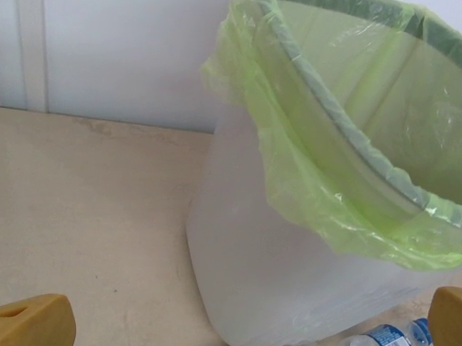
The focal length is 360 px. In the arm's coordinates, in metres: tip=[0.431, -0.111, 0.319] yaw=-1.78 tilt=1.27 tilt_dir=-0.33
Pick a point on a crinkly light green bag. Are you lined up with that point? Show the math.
Crinkly light green bag: at (400, 137)
Where the gripper would land if lowered straight down: below the image
Error right in the image ≈ 0.216 m
Error up in the image ≈ 0.270 m
Image right, in the arm's axes = (cos(yaw), sin(yaw)) = (cos(-1.78), sin(-1.78)) = (-0.208, -0.978)
Image up, in the arm's axes = (-sin(yaw), cos(yaw)) = (0.978, -0.208)
Move = error right × image right + error up × image up = 0.216 × (-0.208, -0.978) + 0.270 × (0.978, -0.208) = (0.219, -0.267) m
New position = tip + move = (0.431, -0.111) + (0.219, -0.267) = (0.650, -0.378) m
Distance to move = √(0.219² + (-0.267)²) = 0.345 m
Lined up (within 0.02 m)? 0.345 ≥ 0.02, so no
